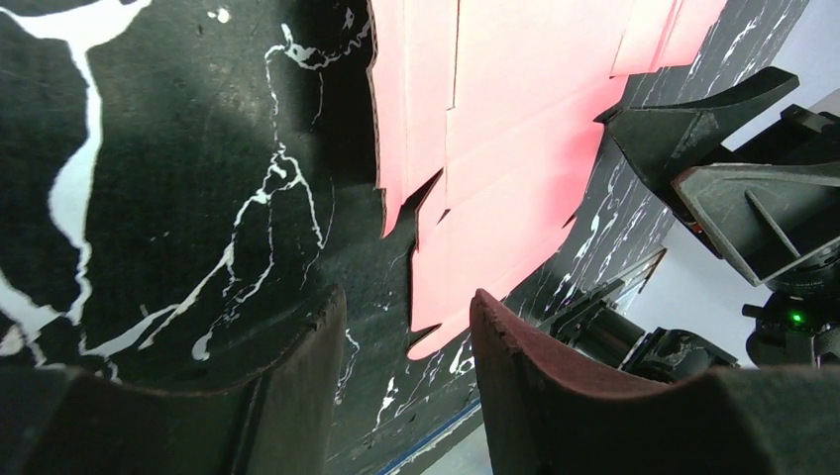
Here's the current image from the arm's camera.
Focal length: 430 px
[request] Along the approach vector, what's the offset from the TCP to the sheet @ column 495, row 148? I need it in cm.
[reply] 6.6 cm
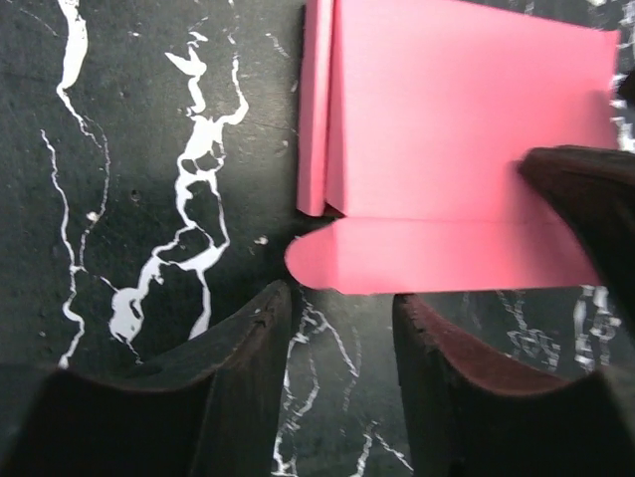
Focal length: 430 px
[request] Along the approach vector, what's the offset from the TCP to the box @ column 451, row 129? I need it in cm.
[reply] 4.2 cm
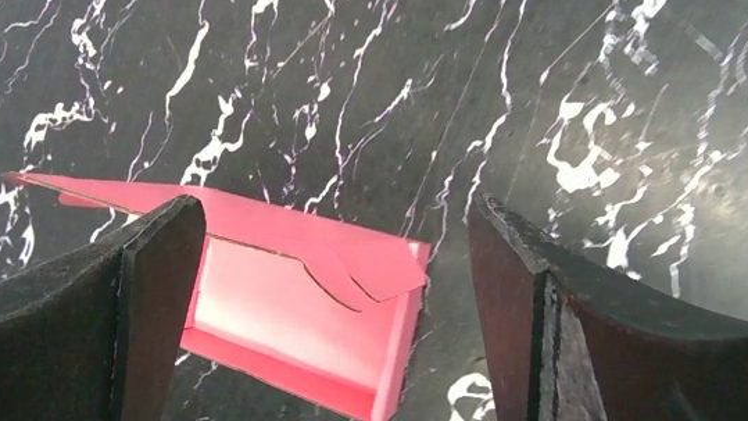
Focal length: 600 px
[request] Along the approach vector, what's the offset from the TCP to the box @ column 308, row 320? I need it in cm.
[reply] 4.2 cm
